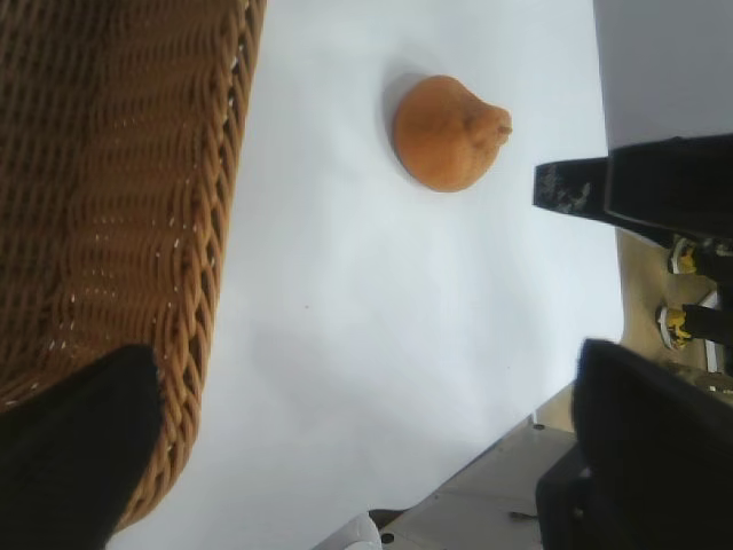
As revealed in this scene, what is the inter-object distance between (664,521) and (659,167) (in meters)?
0.116

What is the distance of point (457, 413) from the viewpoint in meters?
0.476

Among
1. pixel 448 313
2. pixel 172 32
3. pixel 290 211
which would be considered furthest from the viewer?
pixel 448 313

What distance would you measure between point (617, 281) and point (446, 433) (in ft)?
1.036

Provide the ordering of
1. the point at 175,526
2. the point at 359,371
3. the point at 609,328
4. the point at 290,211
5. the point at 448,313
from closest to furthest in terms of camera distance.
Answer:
the point at 175,526 < the point at 290,211 < the point at 359,371 < the point at 448,313 < the point at 609,328

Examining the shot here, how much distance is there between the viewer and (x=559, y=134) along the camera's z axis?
57.1cm

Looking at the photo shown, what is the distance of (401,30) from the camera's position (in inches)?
16.50

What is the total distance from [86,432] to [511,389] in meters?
0.472

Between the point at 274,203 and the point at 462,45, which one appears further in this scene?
the point at 462,45

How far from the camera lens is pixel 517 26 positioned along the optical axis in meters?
0.517

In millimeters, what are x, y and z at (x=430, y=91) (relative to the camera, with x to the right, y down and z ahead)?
(39, -118, 414)

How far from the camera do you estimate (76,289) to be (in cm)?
25.4

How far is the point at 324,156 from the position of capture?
1.231ft

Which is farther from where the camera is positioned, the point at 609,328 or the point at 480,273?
the point at 609,328

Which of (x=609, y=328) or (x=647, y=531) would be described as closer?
(x=647, y=531)

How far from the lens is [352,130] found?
39.1cm

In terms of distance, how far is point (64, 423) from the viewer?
8.9cm

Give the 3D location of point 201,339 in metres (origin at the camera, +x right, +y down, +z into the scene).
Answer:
(-0.063, 0.029, 0.216)

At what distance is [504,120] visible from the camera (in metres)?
0.394

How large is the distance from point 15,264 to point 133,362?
0.167 m

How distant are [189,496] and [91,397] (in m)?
0.249

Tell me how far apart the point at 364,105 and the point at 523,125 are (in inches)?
7.61

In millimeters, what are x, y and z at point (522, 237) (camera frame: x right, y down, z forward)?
(134, -20, 534)
